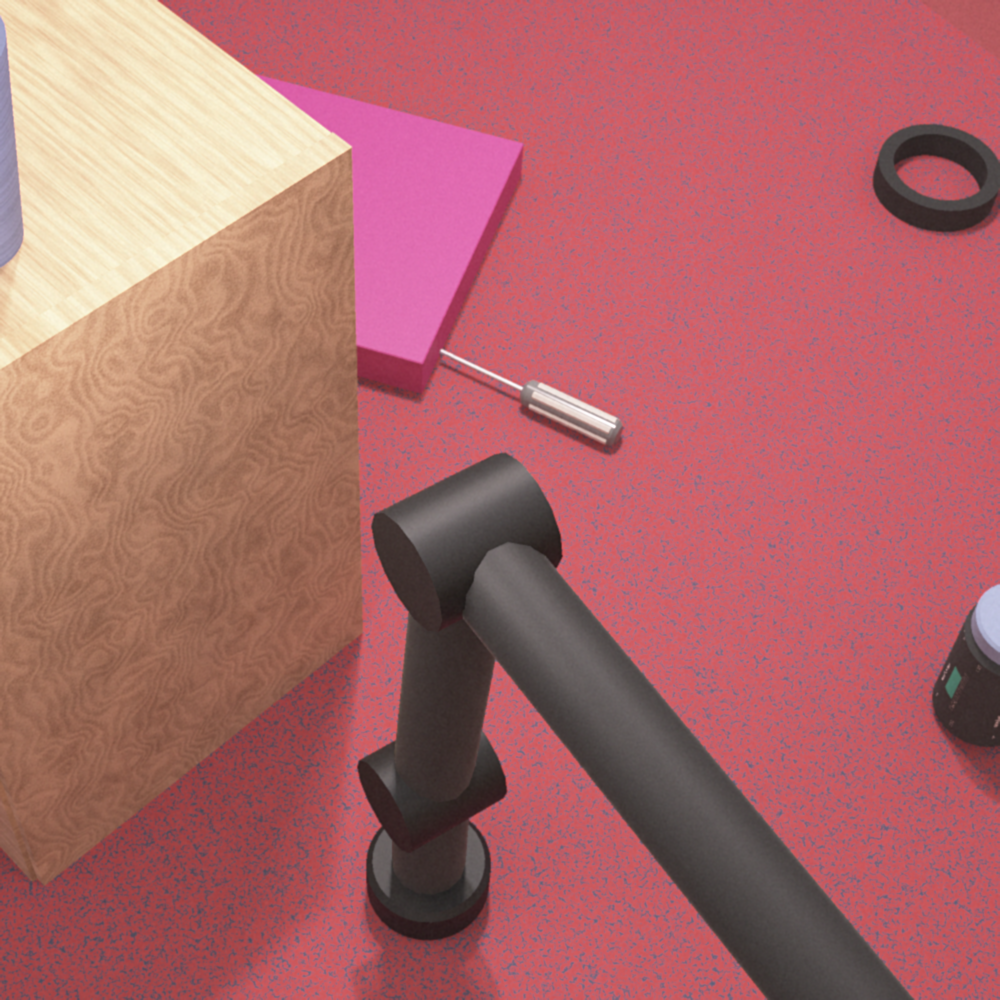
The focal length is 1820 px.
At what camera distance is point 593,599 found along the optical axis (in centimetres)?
123.3

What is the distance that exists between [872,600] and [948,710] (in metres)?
0.106

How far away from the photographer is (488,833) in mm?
1127

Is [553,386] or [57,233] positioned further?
[553,386]

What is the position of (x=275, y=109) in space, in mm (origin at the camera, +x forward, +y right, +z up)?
(873, -108, 187)

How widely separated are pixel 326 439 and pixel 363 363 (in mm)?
317

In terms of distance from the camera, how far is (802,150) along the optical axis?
150.3cm

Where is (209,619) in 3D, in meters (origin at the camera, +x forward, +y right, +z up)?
(1.041, -0.166, -0.068)

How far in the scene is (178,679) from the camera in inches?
41.65

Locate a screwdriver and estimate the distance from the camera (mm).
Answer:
(560, 407), 1305 mm

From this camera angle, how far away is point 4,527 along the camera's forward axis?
841 mm

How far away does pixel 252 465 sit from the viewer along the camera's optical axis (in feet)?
3.187

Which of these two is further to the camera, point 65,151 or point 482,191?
point 482,191

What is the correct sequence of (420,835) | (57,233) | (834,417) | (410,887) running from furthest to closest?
(834,417), (410,887), (420,835), (57,233)

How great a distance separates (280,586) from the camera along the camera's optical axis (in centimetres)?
108.1

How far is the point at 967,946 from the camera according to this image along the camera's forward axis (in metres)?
1.099

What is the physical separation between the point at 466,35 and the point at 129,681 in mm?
766

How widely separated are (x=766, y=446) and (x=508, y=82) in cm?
42.4
